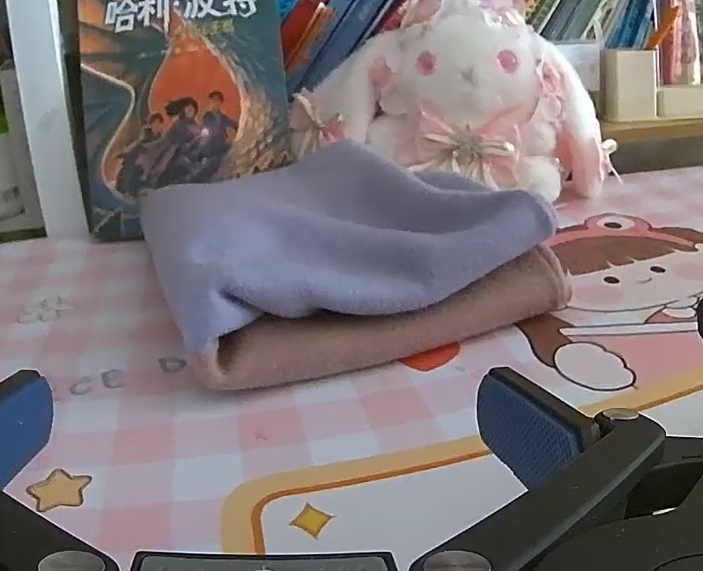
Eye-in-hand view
Which of the pink cloth at (380, 327) and the plush bunny at (468, 89) is at the front, depth-wise?
The pink cloth
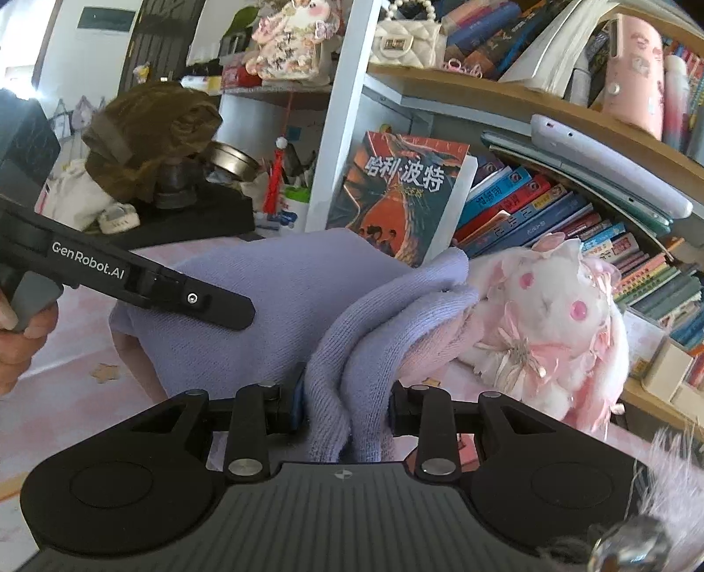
Which of the spot at pixel (541, 177) and the spot at pixel (88, 184) is at the front, depth-wise?
The spot at pixel (541, 177)
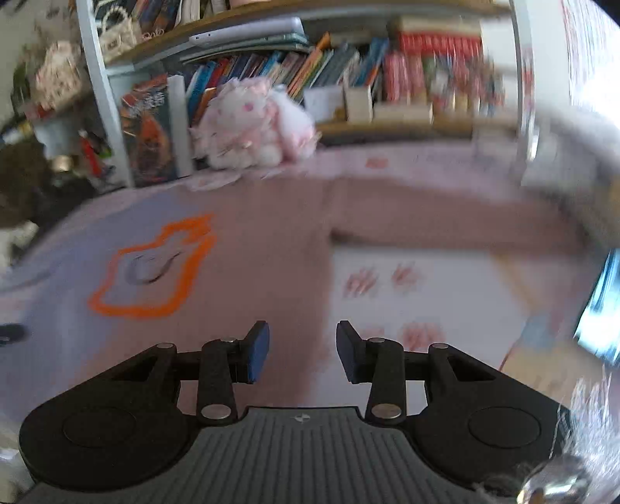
Which of the pink sleeve at (446, 217) and the spot at pixel (445, 285) is at the front, depth-wise?
The spot at pixel (445, 285)
